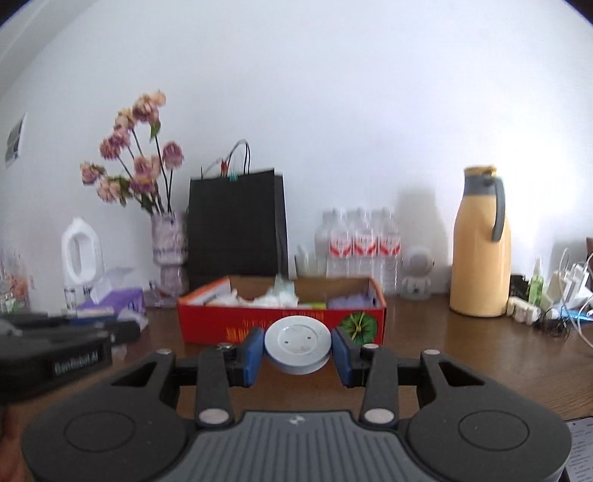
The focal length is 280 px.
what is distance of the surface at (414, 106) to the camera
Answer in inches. It's about 27 in away.
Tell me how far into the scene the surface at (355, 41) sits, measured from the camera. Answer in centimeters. Estimated at 69 cm.
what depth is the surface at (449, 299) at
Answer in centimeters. About 61 cm.
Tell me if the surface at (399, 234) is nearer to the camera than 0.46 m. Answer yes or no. No
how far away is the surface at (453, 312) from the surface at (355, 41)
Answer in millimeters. It comes to 798 mm.
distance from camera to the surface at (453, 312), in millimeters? I'd estimate 518 mm.
